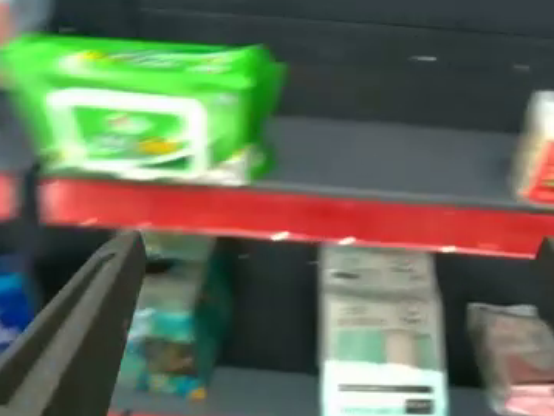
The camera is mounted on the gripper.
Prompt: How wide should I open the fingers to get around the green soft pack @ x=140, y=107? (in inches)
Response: about 4 in

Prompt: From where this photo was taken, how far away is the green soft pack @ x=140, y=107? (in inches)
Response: about 15 in

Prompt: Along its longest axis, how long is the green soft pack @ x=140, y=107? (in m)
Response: about 0.20 m

